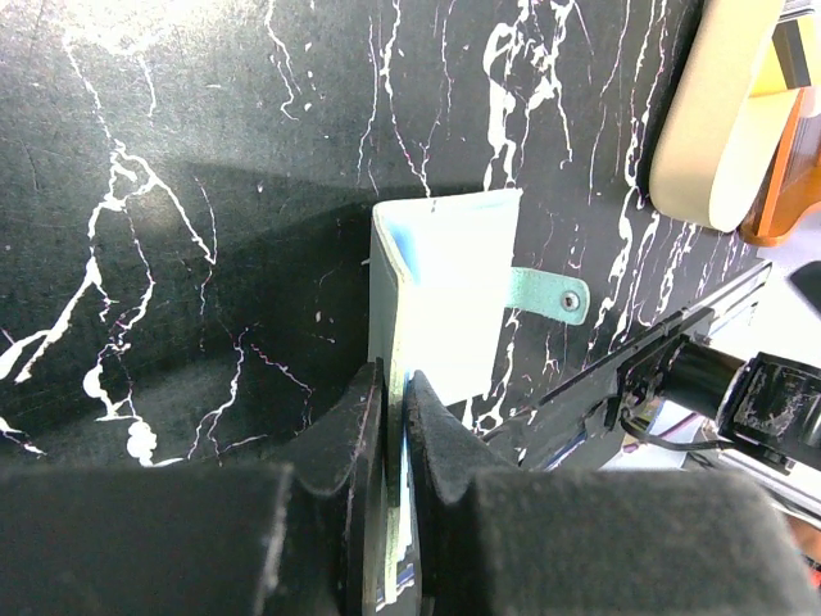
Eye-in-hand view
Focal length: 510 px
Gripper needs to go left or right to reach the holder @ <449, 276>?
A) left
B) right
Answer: B)
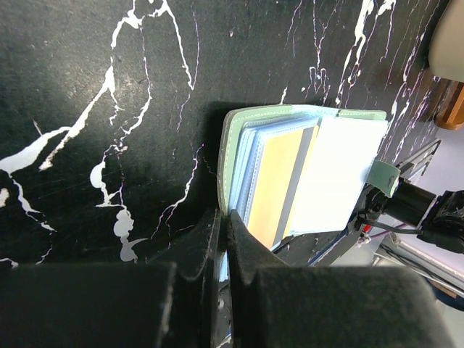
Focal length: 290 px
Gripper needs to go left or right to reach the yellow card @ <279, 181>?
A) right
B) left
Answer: A)
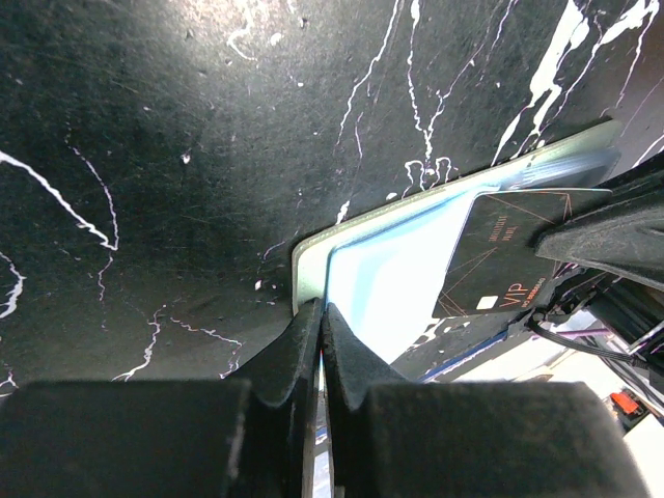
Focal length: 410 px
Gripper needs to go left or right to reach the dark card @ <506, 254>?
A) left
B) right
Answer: B)
